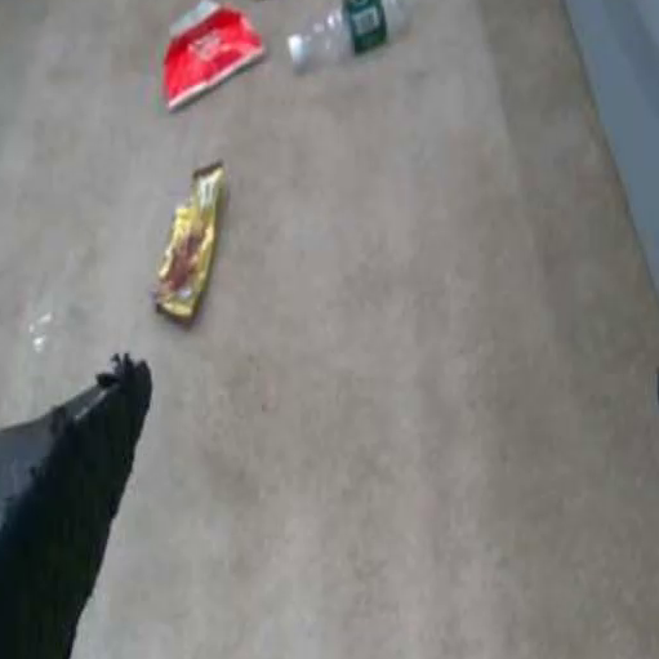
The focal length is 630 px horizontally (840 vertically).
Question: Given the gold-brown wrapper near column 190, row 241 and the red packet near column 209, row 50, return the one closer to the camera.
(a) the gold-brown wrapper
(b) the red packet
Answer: a

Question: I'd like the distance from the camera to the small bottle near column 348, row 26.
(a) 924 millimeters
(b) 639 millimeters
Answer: a

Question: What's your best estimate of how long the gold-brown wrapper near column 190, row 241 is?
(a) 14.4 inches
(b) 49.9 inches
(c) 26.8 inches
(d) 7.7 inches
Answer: d

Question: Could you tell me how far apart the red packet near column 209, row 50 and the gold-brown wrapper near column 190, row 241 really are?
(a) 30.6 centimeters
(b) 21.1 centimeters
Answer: a

